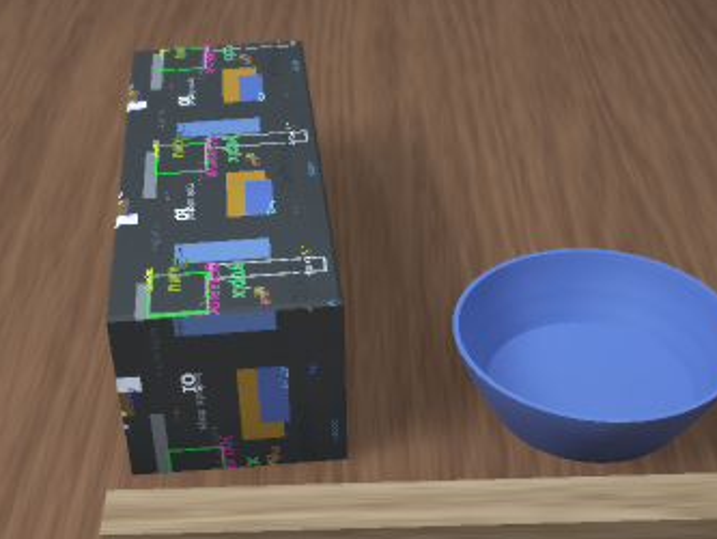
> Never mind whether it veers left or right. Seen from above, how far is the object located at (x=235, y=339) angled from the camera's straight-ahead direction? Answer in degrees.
5
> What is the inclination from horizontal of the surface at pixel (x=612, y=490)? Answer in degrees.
0
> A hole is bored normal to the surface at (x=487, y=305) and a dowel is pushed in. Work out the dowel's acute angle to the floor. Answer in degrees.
23
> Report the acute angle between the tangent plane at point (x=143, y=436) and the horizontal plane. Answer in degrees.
90
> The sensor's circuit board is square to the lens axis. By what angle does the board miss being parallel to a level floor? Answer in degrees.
55
